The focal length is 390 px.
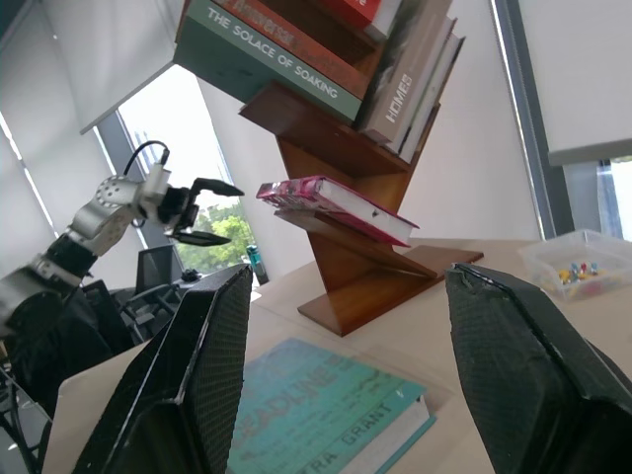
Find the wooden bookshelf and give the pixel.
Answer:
[341, 262]

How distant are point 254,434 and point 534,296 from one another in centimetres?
34.2

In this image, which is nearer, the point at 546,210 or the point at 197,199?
the point at 197,199

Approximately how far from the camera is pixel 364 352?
48.6 centimetres

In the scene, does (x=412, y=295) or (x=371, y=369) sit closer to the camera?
(x=371, y=369)

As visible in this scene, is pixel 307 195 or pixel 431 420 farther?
pixel 307 195

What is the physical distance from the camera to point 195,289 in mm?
79

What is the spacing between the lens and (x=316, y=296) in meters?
0.711

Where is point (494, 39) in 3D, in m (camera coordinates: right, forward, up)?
(0.393, 0.830, 0.421)

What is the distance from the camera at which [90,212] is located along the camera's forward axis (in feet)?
1.700

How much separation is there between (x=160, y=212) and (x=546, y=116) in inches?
29.95

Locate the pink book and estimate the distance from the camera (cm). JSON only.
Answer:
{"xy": [336, 205], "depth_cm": 44.5}

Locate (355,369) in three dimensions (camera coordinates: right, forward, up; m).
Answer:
(0.045, 0.400, -0.137)

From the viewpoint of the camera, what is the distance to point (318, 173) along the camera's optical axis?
680 mm

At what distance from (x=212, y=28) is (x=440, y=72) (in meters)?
0.326

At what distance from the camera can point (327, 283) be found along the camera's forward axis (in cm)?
68.7

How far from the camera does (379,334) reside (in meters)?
0.511

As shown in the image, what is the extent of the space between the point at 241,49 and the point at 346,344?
1.249 ft

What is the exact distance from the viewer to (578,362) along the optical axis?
6.0 cm
